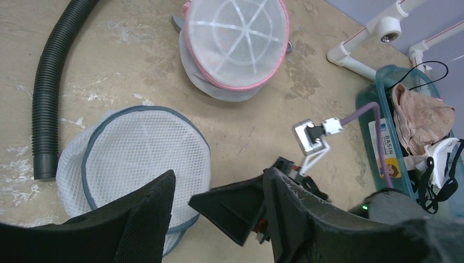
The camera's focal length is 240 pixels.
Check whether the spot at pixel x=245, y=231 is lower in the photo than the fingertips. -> Yes.
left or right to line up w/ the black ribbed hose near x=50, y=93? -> The black ribbed hose near x=50, y=93? left.
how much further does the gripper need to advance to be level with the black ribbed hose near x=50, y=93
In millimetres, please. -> 144 millimetres in the pointing direction.
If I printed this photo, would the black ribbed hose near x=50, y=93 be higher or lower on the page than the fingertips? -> The black ribbed hose near x=50, y=93 is higher in the photo.
